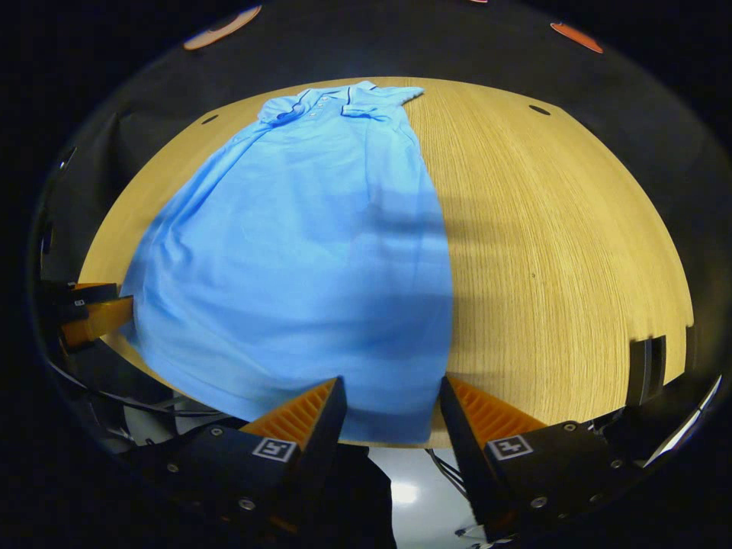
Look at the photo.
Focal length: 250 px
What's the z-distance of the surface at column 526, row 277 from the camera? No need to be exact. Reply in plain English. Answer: It's about 15 cm away.
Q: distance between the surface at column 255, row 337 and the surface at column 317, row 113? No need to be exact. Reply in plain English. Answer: That's roughly 37 cm.
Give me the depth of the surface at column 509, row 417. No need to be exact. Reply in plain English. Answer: Around 8 cm.
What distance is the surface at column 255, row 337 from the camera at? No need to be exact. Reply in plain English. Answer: About 15 cm.
